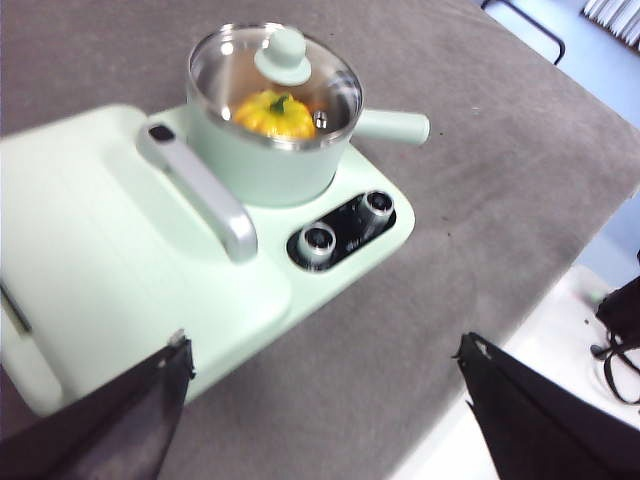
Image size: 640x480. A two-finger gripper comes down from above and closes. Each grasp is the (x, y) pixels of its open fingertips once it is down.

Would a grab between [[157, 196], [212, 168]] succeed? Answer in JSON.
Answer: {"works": true}

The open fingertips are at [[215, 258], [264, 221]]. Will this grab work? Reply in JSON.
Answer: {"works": false, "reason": "off_balance"}

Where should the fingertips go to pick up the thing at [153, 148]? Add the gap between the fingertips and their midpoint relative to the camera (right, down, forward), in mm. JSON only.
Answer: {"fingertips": [[168, 226], [253, 199]], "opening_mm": 72, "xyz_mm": [-91, -22, 363]}

